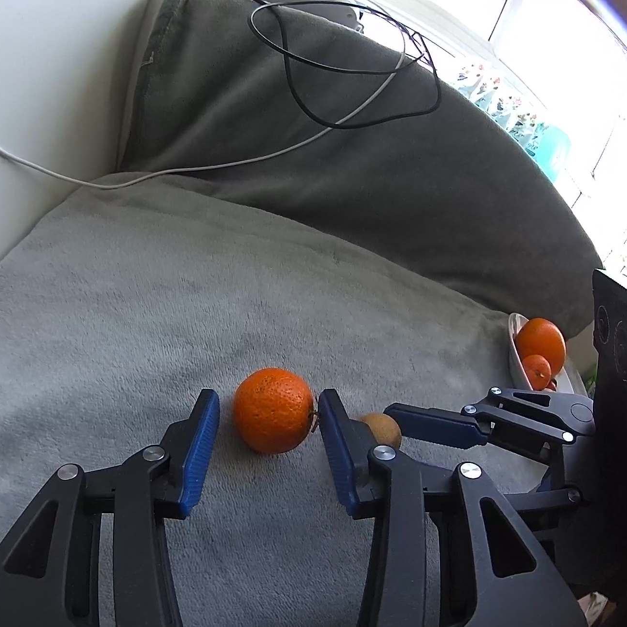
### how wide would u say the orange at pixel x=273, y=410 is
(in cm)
Close to 3.4 centimeters.

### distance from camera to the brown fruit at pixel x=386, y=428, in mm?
I'd say 128 millimeters.

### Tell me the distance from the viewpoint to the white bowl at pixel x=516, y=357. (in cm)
Around 20.5 centimeters.

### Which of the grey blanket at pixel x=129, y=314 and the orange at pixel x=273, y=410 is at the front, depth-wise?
Should be the orange.

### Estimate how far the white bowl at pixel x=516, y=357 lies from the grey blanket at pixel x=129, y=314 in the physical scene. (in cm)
Around 31.4 centimeters.

